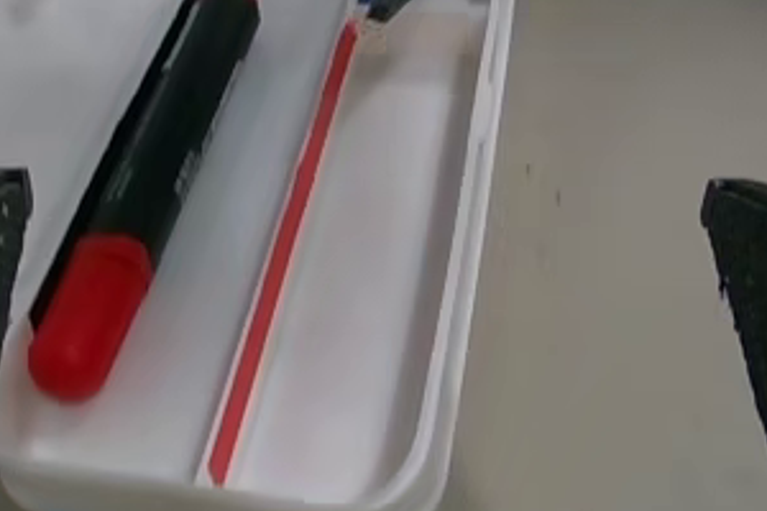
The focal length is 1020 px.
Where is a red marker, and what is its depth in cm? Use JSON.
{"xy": [103, 287], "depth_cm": 20.6}
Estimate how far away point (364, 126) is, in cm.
24.7
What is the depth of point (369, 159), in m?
0.24
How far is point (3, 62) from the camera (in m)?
0.23
